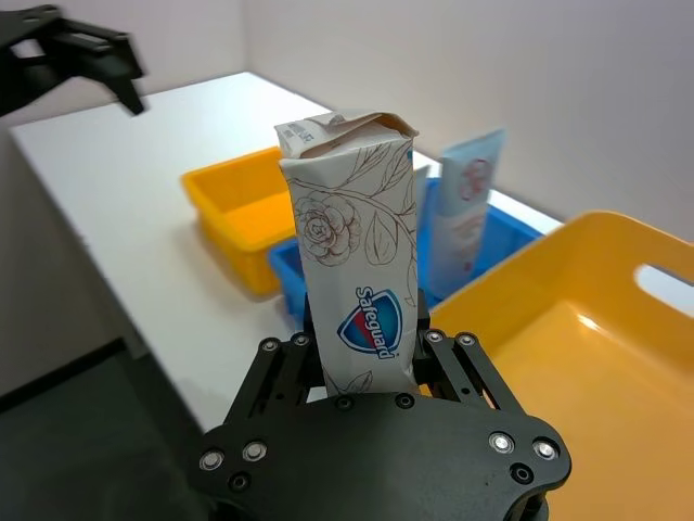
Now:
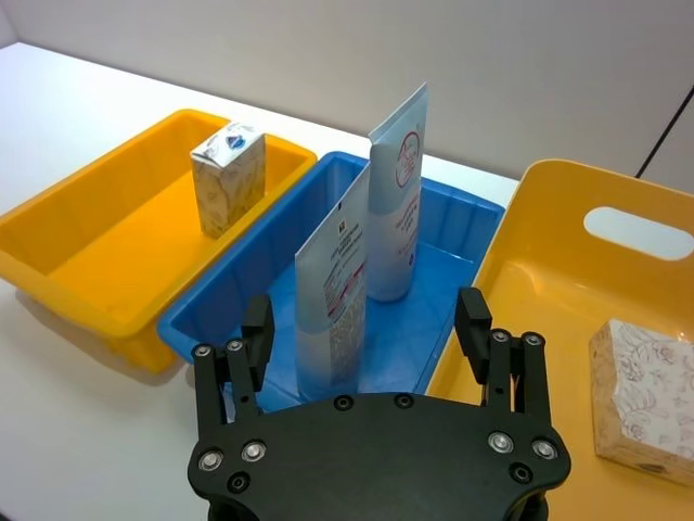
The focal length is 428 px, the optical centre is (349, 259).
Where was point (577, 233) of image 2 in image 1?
[627, 287]
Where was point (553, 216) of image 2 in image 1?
[607, 266]
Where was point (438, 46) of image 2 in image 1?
[552, 113]
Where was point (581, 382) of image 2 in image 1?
[591, 413]
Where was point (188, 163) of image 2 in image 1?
hidden
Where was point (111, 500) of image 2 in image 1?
[205, 357]
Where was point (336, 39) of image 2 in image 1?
[469, 96]
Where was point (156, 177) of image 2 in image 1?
hidden
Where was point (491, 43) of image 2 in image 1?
[599, 117]
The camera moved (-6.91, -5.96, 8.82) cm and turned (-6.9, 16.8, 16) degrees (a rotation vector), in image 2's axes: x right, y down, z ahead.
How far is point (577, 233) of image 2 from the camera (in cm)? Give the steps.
Same point in image 1: (627, 287)
Lens distortion: small
Corrected for the turn = (627, 287) rotated by (6.9, -16.8, -16) degrees = (467, 183)
Parallax in x = 467 - 577 = -110 px
Pixels from centre = 467 - 349 = 118 px
Depth = (focal length * move right - pixels from centre * move ahead) / parallax = (428 * (-6.91) - 118 * 8.82) / (-110) = (-2957.48 - 1040.76) / (-110) = -3998.24 / (-110) = 36.3 cm
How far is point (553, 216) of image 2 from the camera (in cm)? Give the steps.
Same point in image 1: (607, 266)
Lens distortion: small
Corrected for the turn = (607, 266) rotated by (6.9, -16.8, -16) degrees = (448, 169)
Parallax in x = 448 - 553 = -105 px
Pixels from centre = 448 - 349 = 99 px
Depth = (focal length * move right - pixels from centre * move ahead) / parallax = (428 * (-6.91) - 99 * 8.82) / (-105) = (-2957.48 - 873.18) / (-105) = -3830.66 / (-105) = 36.5 cm
